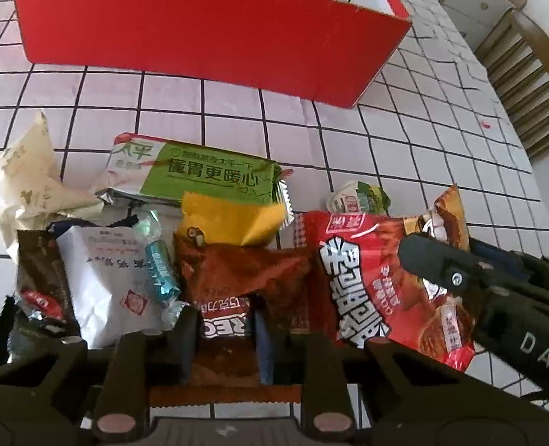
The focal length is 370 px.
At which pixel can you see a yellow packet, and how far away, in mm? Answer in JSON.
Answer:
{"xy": [224, 219], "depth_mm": 193}

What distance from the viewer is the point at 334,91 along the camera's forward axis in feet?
0.95

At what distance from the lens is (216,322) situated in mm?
148

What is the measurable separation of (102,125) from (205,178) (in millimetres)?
88

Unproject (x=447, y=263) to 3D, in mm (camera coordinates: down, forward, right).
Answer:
(16, 142, 73)

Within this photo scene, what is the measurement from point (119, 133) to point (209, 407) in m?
0.18

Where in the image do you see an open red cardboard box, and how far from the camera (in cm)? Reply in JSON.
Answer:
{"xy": [199, 32], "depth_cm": 22.3}

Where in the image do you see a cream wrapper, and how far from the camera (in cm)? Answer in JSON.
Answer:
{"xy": [22, 184], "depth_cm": 15.5}

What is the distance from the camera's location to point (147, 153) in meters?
0.21

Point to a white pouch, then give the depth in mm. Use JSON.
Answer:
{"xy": [110, 288], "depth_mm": 153}

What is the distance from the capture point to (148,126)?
0.784 ft

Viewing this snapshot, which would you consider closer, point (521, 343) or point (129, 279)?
point (521, 343)

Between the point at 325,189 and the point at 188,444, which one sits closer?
the point at 188,444

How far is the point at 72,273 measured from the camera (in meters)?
0.15

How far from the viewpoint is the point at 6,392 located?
0.05m

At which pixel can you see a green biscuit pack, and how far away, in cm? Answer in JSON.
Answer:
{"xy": [199, 174], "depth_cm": 21.5}

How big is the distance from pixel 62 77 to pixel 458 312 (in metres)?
0.30

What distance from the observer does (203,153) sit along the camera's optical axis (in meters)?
0.22

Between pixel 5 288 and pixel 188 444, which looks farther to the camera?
pixel 5 288

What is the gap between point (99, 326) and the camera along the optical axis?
14.2 cm

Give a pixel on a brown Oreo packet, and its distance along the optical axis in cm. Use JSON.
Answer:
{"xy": [229, 288], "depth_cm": 15.8}

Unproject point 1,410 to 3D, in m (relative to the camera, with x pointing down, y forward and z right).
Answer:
(0.036, 0.049, -0.051)

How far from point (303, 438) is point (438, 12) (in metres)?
0.65
